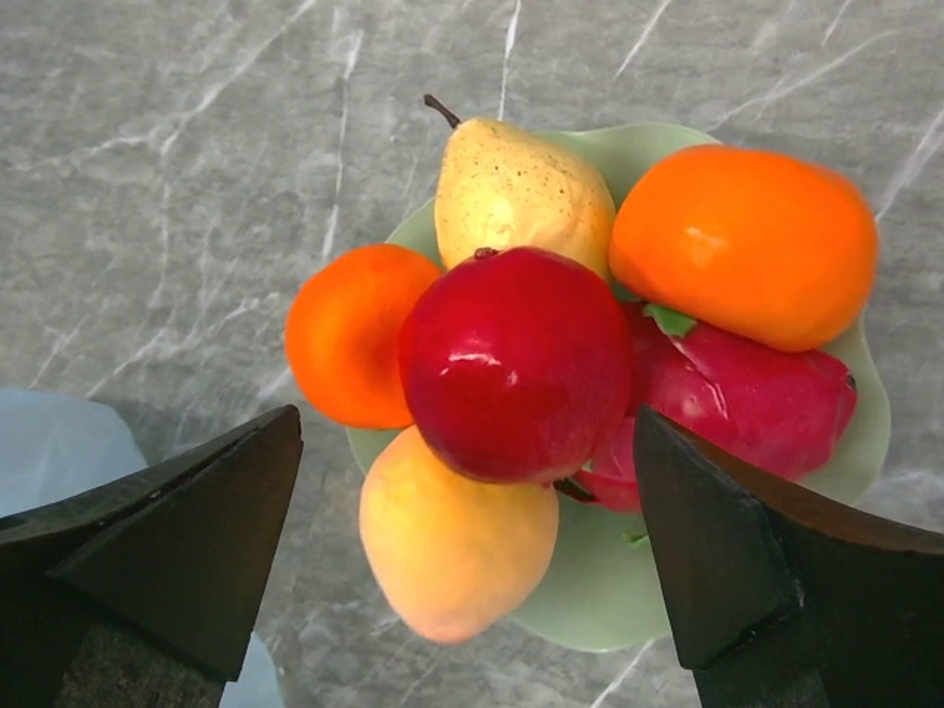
Question: Let me know if the plate near [590, 598] or the top red apple near [515, 360] is nearer to the fingertips.
Answer: The top red apple

